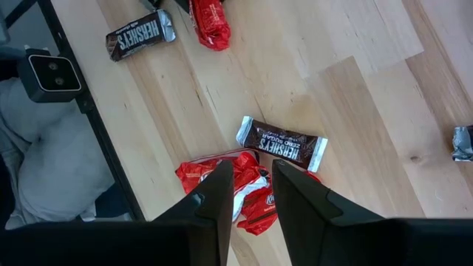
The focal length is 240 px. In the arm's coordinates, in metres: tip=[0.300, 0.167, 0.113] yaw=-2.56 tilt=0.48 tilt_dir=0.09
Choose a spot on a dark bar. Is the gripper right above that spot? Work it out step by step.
Dark bar: at (284, 144)
Going straight down, the gripper lands at: (300, 137)
Gap right in the image ~ -0.012 m
Gap up in the image ~ -0.006 m
Image right, in the arm's axes = (cos(yaw), sin(yaw)) = (cos(-2.56), sin(-2.56)) = (-0.836, -0.549)
Image up, in the arm's axes = (-sin(yaw), cos(yaw)) = (0.549, -0.836)
Move = gap right * image right + gap up * image up = -0.012 * (-0.836, -0.549) + (-0.006) * (0.549, -0.836) = (0.007, 0.012) m
New position = tip + move = (0.300, 0.167) + (0.007, 0.012) = (0.307, 0.179) m
Length of the move = sqrt(0.007**2 + 0.012**2) = 0.014 m
Lined up (within 0.02 m)? 0.014 < 0.02, so yes
